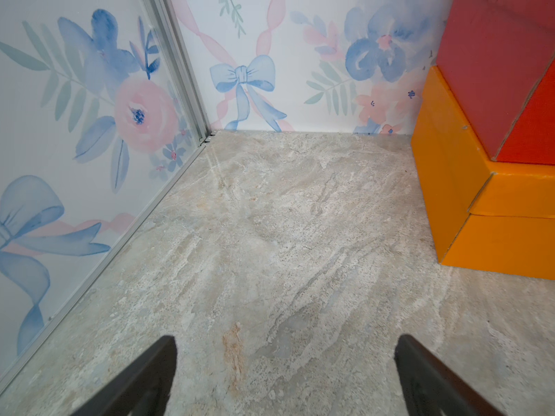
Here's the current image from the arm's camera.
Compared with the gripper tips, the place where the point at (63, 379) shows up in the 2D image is lower.
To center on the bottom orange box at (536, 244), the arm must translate right.
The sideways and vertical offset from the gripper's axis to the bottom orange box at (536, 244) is 21.8 cm to the right and 2.9 cm down.
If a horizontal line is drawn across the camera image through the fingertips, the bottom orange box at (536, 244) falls above it.
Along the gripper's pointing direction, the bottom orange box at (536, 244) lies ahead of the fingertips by 10.8 cm.
